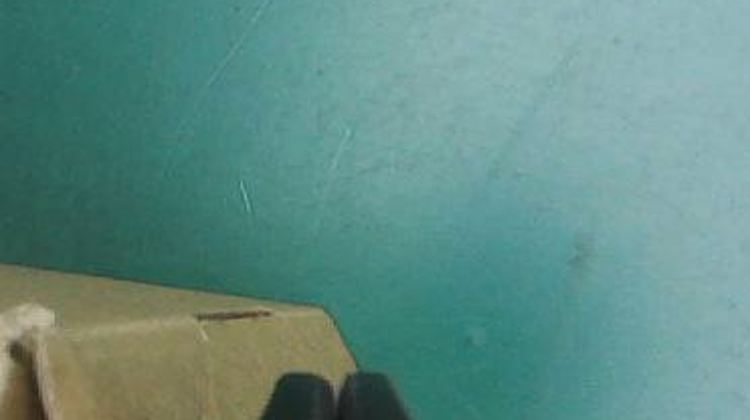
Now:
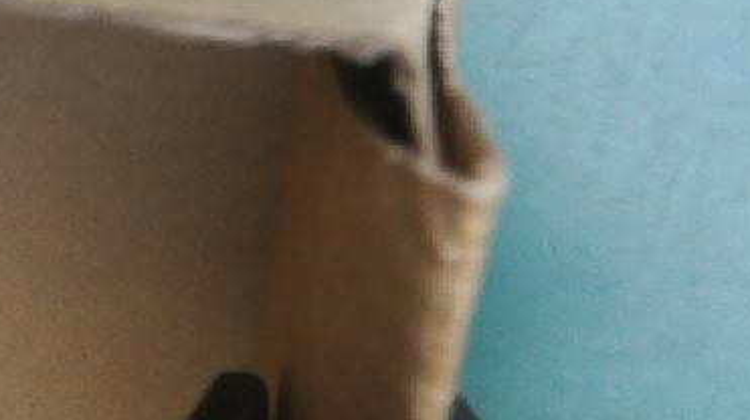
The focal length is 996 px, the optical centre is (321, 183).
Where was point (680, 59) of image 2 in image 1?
[338, 67]
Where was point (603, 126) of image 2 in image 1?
[284, 113]
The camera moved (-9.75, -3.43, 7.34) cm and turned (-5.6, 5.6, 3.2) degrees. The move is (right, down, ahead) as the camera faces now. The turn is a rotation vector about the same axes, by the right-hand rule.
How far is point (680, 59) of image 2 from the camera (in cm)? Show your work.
In image 1: (338, 67)
Lens distortion: small
Without the rotation = (338, 67) rotated by (5.6, -5.6, -3.2) degrees = (231, -32)
Shift in x = 231 - 680 = -449 px
Pixels from centre = 231 - 321 = -90 px
Depth = (focal length · move right - pixels from centre · move ahead) / shift = (996 · (-9.75) - (-90) · 7.34) / (-449) = (-9711 - (-660.6)) / (-449) = -9050.4 / (-449) = 20.2 cm
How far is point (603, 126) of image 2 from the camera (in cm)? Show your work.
In image 1: (284, 113)
Lens distortion: small
Without the rotation = (284, 113) rotated by (5.6, -5.6, -3.2) degrees = (178, 18)
Shift in x = 178 - 603 = -425 px
Pixels from centre = 178 - 321 = -143 px
Depth = (focal length · move right - pixels from centre · move ahead) / shift = (996 · (-9.75) - (-143) · 7.34) / (-425) = (-9711 - (-1049.62)) / (-425) = -8661.38 / (-425) = 20.4 cm
